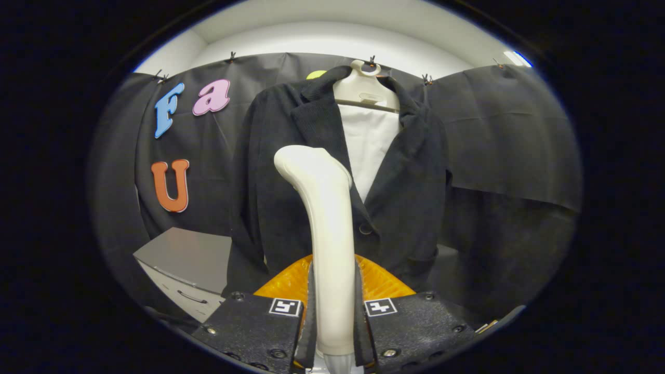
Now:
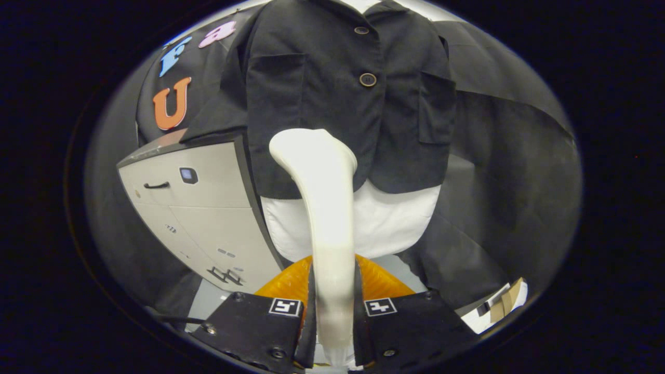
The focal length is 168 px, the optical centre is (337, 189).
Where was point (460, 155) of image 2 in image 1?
[446, 244]
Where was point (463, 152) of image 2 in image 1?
[449, 241]
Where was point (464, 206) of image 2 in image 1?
[448, 285]
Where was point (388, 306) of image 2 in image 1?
on the gripper
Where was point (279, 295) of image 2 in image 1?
on the gripper
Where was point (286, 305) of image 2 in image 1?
on the gripper
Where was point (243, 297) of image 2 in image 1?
on the gripper
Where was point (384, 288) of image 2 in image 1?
on the gripper
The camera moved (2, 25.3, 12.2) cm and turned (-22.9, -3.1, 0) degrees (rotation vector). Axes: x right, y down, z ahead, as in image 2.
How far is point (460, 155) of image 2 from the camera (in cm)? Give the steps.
In image 1: (446, 244)
Lens distortion: too large to triangulate
Depth by eye ≈ 71.7 cm
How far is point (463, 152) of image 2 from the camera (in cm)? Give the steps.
In image 1: (449, 241)
Lens distortion: too large to triangulate
Depth by eye ≈ 68.8 cm
